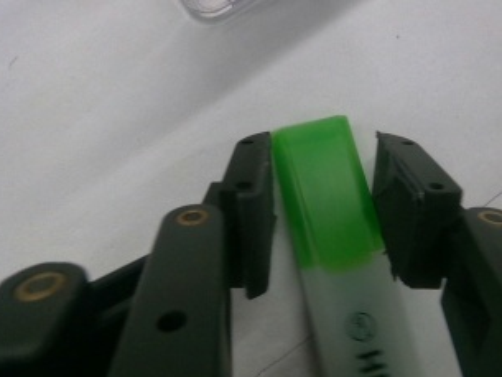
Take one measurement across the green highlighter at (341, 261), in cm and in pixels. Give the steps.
Real size ≈ 2.3 cm
Edges: (301, 271), (382, 252)
Size in pixels = √((382 - 301)² + (271 - 252)²) = 83 px
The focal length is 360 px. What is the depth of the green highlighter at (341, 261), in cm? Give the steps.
Distance from the camera = focal length × real size / size in pixels = 360 × 2.3 / 83 = 10.0 cm
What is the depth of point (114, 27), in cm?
11.9
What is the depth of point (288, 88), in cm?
11.7
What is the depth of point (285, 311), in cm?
10.3
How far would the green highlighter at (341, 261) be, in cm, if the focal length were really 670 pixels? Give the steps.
Distance from the camera = focal length × real size / size in pixels = 670 × 2.3 / 83 = 18.6 cm
